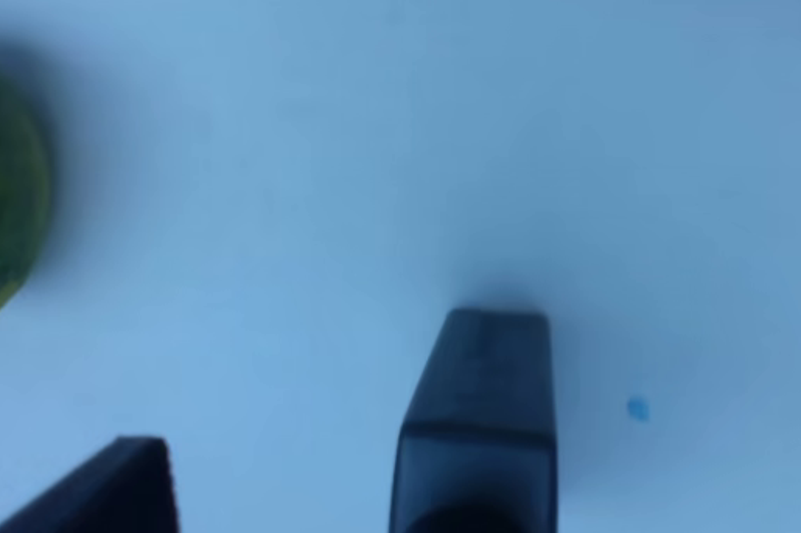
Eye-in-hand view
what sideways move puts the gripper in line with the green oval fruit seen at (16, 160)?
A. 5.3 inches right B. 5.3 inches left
B.
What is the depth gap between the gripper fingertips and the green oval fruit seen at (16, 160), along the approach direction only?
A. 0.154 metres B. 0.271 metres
A.
